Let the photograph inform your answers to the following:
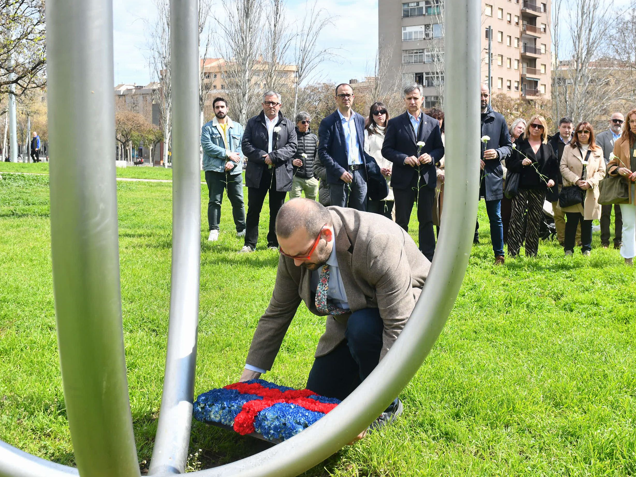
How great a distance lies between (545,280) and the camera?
8321 mm

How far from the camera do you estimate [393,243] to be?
3.90 m

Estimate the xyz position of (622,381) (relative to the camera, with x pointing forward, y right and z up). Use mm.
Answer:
(4742, 2075, -977)

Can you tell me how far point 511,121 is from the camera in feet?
174

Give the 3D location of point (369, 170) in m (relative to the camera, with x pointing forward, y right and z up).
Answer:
(9.42, 0.69, 0.90)

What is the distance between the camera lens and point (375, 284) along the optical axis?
154 inches

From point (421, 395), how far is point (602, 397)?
3.78 feet

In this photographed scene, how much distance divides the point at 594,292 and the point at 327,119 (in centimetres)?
389

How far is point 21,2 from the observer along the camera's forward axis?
1986cm

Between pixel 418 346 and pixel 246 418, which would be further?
pixel 246 418

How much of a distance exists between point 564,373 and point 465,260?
8.83 feet

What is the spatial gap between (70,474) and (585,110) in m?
37.8

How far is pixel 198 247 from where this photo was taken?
3.95 metres

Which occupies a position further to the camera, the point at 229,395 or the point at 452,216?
the point at 229,395

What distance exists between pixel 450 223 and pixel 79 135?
134cm

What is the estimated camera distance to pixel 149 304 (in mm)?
7065

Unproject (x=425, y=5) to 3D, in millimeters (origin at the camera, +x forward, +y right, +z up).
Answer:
(28507, 4396, 9525)

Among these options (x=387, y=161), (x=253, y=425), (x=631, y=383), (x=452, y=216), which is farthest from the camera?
(x=387, y=161)

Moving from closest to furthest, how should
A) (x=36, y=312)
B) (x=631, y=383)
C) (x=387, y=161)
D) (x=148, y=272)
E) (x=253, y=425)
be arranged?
(x=253, y=425)
(x=631, y=383)
(x=36, y=312)
(x=148, y=272)
(x=387, y=161)

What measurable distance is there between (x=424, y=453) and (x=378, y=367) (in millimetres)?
1045

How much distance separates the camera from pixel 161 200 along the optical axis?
18.4 metres

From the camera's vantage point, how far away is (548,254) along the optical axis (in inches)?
411

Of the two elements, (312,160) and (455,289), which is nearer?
(455,289)
